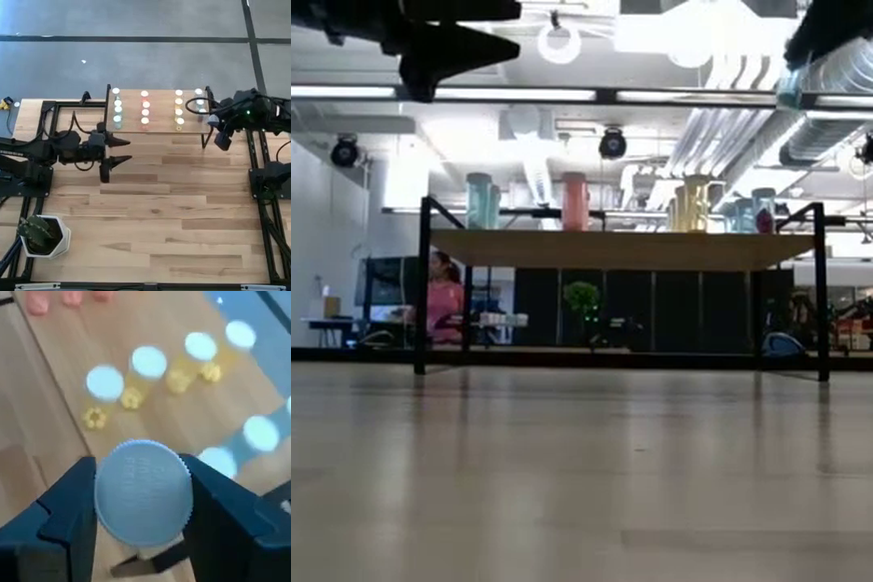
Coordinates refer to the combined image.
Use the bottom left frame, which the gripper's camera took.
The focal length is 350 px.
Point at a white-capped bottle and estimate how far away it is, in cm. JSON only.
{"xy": [143, 506], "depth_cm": 8.7}
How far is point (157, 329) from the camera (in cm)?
34.9
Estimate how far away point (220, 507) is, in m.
0.071
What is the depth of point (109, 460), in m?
0.090
